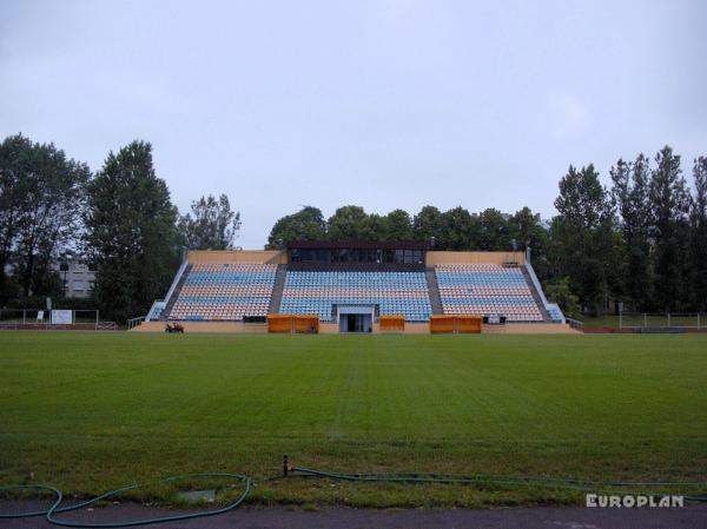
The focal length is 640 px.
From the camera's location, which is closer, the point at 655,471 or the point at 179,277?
the point at 655,471

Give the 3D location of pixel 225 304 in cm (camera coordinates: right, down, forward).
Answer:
(-1358, 426, 6838)

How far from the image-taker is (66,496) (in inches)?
265

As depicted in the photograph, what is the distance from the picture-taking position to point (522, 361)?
77.3 feet

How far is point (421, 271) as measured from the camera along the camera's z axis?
75.6 m

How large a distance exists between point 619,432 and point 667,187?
7473 centimetres

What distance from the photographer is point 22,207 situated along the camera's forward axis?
7150 centimetres

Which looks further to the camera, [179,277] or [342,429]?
[179,277]

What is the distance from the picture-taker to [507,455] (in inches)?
328

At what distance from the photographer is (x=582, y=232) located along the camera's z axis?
7400cm

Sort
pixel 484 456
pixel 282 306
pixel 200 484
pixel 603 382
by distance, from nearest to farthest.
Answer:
pixel 200 484 < pixel 484 456 < pixel 603 382 < pixel 282 306

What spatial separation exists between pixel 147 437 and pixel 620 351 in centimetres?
2484

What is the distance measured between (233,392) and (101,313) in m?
59.0

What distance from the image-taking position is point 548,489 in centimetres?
680

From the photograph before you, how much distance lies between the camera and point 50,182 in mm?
72625

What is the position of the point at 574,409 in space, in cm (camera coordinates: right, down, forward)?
(411, 270, 1198)

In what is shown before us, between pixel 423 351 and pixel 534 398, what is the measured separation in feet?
53.6

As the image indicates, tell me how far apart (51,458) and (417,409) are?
633 centimetres

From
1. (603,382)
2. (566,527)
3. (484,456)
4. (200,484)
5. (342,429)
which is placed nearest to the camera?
(566,527)

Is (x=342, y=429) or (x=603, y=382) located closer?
(x=342, y=429)

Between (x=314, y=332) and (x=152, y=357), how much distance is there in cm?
3740

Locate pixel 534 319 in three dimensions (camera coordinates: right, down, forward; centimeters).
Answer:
(1821, 558, 6481)

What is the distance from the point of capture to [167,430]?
9.83 m
